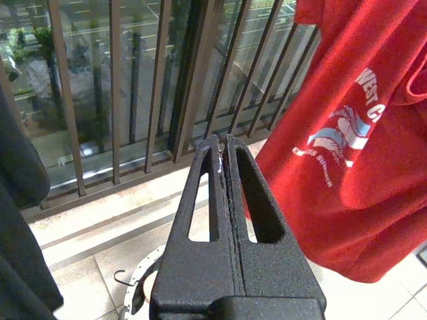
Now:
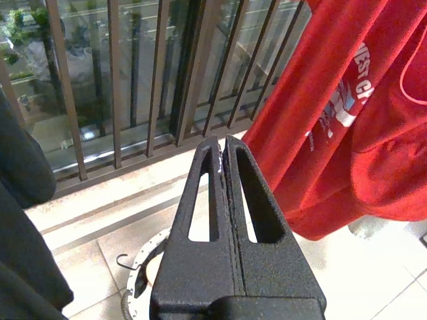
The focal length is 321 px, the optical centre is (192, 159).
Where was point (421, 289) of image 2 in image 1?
[419, 306]
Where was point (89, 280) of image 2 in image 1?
[86, 296]
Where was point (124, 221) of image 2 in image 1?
[122, 237]
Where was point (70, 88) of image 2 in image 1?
[72, 104]
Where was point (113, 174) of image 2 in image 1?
[112, 190]
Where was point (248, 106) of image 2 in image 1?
[244, 124]
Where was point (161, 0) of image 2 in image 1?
[161, 19]
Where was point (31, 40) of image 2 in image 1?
[32, 58]
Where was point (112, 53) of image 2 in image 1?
[113, 71]
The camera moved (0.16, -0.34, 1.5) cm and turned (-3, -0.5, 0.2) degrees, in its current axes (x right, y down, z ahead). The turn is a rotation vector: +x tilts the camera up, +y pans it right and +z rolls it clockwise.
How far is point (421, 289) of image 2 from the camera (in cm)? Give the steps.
Match in image 1: (419, 306)
Lens distortion: small
With the camera's turn undone = (419, 306) rotated by (3, 0.5, -0.2) degrees = (419, 286)
Parallax in y = 286 − 289 = -3 px, too small to triangulate
Depth by eye ≈ 137.4 cm
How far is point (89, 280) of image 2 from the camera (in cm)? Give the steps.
Match in image 1: (86, 296)
Lens distortion: small
With the camera's turn undone = (86, 296) rotated by (3, 0.5, -0.2) degrees = (92, 277)
Parallax in x = 92 − 89 = 3 px, too small to triangulate
Depth by eye ≈ 113.9 cm
